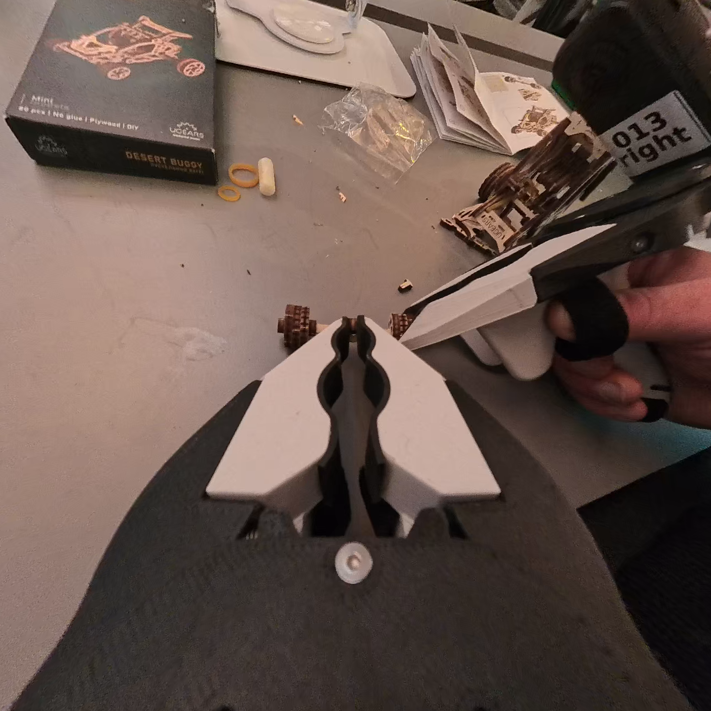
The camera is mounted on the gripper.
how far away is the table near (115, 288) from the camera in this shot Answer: 14.7 cm
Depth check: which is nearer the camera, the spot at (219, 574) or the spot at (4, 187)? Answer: the spot at (219, 574)
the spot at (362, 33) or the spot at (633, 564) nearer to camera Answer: the spot at (633, 564)
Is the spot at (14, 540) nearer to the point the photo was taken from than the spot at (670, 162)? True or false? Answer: true
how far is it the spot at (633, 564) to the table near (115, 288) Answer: 29.8 cm
